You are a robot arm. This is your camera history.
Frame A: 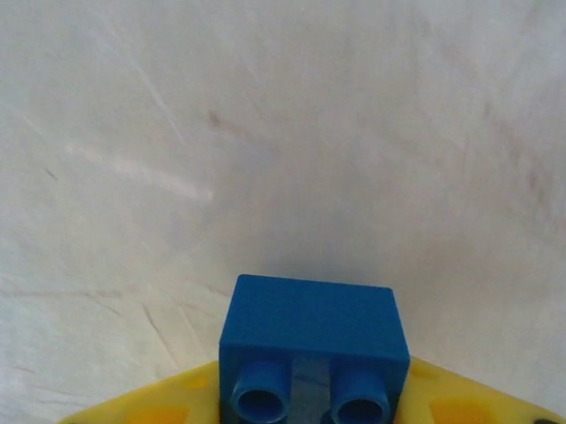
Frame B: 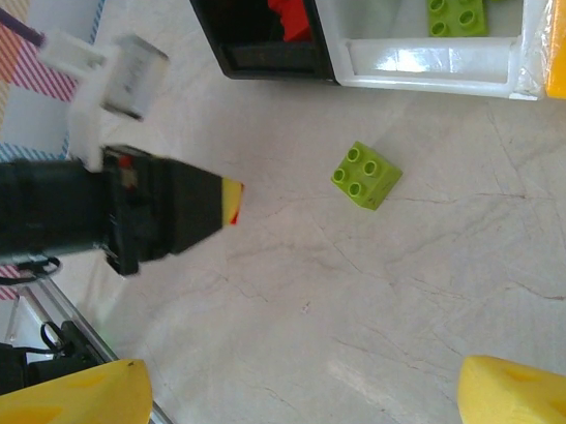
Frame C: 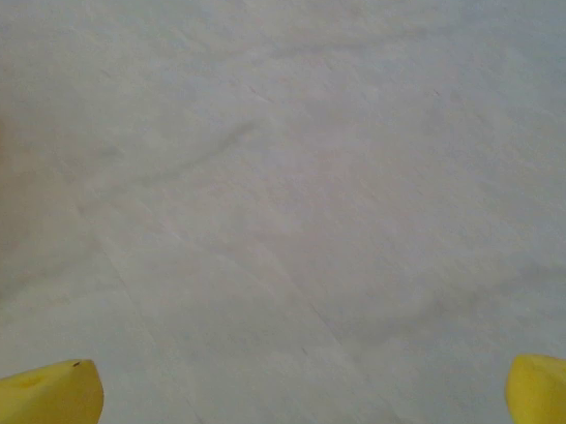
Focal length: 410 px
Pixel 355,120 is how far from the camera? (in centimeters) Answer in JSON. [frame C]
{"answer_cm": 21.4}
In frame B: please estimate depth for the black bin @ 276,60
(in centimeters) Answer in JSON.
{"answer_cm": 29.4}
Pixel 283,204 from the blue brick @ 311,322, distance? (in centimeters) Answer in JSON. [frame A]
{"answer_cm": 2.6}
